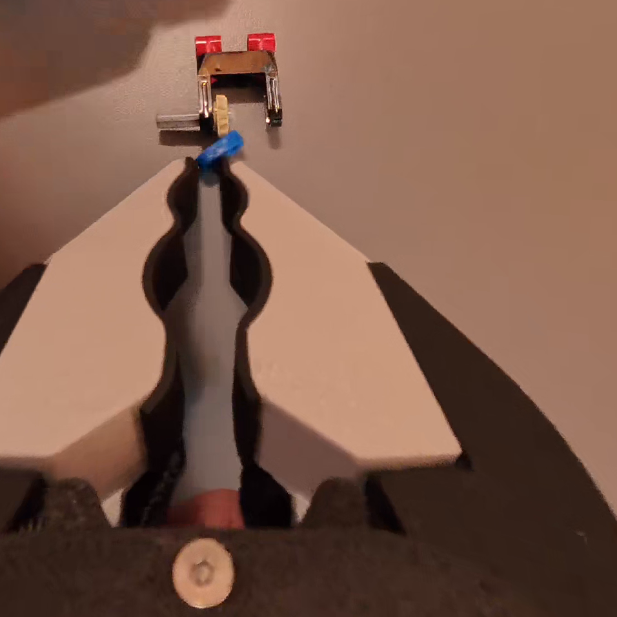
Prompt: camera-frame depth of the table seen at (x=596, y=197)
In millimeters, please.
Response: Approx. 170 mm.

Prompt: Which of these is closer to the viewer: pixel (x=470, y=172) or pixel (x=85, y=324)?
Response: Pixel (x=85, y=324).

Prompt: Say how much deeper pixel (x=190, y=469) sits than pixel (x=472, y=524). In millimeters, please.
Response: Approx. 77 mm.

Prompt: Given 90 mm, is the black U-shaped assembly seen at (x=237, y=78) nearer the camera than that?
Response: No.

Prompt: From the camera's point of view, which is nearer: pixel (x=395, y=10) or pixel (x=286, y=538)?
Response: Pixel (x=286, y=538).

